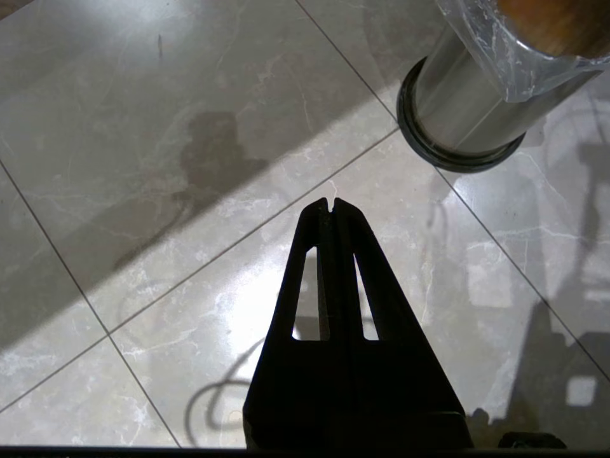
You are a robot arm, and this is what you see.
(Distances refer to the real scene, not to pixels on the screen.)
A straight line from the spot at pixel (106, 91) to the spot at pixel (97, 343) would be 43 cm long.
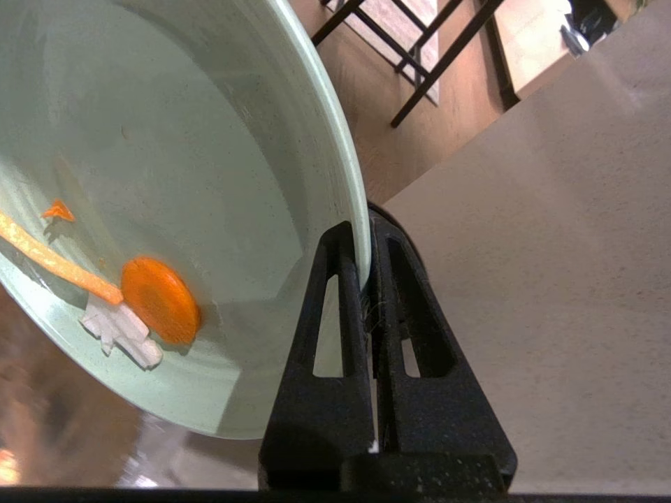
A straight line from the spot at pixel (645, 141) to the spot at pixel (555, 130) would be 13 cm long.
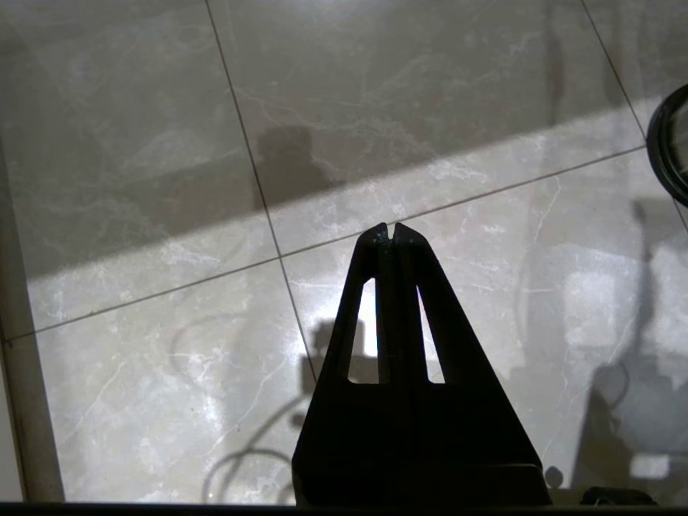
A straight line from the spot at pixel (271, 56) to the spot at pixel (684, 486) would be 87 cm long.
